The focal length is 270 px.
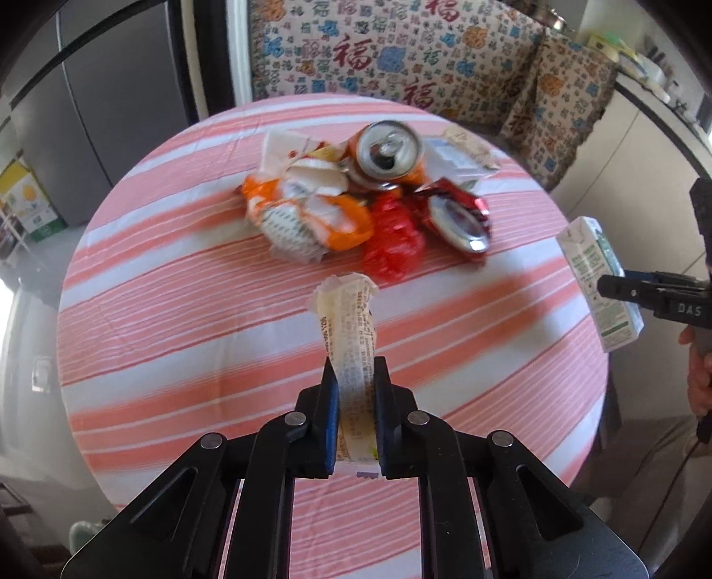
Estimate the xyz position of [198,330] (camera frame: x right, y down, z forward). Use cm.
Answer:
(-11.5, 2.5, 17.9)

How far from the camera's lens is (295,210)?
19.6 cm

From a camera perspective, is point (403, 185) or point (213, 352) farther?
point (403, 185)

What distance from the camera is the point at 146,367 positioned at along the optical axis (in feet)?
0.52

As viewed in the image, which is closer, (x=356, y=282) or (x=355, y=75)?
(x=356, y=282)

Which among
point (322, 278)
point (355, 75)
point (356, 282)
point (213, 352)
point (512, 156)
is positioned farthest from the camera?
point (512, 156)

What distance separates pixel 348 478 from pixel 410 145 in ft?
0.81

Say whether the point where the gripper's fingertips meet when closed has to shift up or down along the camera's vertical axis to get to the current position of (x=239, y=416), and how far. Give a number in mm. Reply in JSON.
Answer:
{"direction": "down", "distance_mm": 42}

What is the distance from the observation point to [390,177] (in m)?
0.20

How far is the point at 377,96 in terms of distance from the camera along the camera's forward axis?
2.333 ft

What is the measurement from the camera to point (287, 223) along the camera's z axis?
0.642ft

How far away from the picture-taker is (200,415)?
14.9 cm

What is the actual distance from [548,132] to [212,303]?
1.09 m

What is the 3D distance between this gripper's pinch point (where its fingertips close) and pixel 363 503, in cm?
8.9

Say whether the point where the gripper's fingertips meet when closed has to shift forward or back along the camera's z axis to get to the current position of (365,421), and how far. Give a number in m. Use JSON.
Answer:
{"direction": "back", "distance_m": 0.032}

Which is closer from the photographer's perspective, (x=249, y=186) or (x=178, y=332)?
(x=178, y=332)

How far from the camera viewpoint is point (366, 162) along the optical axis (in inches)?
8.03

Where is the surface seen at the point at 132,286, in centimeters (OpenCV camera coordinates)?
(-20.0, -0.9, 18.9)

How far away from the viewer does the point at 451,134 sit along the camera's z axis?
0.30 m

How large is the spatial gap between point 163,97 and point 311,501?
3.111 ft

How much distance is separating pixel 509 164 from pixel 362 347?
411 millimetres

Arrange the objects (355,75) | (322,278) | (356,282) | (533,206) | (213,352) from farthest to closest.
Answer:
(355,75) → (533,206) → (322,278) → (213,352) → (356,282)

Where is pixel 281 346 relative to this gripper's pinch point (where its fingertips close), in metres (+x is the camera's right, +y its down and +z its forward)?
(-0.049, -0.001, 0.051)

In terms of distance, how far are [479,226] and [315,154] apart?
0.16 metres

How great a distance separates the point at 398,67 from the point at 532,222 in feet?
2.33

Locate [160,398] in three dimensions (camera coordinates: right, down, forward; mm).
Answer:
(-136, 71, 148)

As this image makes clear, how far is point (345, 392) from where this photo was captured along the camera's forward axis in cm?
10.3
